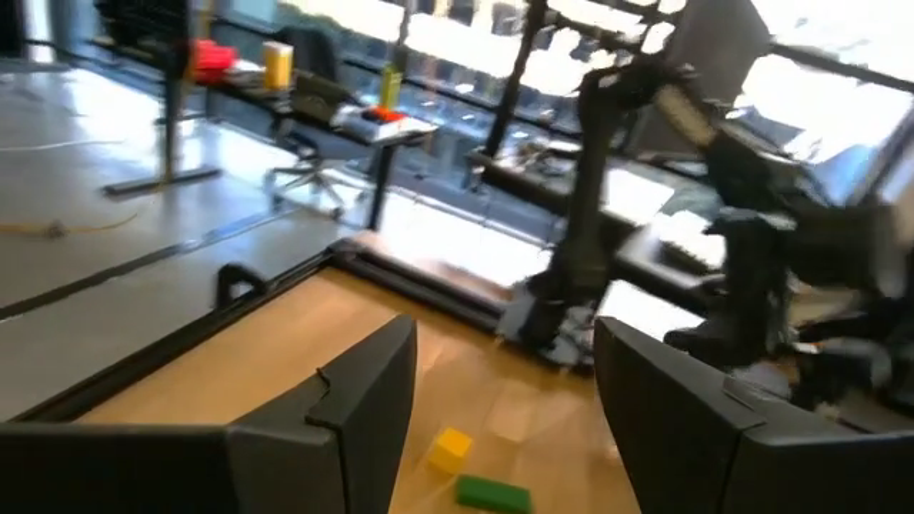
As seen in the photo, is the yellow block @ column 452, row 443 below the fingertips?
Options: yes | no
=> yes
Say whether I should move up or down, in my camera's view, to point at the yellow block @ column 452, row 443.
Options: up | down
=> down
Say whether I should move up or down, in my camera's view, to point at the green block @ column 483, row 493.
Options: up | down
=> down
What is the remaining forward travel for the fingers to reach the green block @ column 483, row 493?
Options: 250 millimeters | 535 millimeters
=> 250 millimeters
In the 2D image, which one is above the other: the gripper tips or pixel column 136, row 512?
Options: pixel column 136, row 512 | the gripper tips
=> the gripper tips
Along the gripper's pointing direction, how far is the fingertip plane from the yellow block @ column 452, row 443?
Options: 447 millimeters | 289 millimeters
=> 289 millimeters
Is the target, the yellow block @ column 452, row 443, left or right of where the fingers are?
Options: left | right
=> left
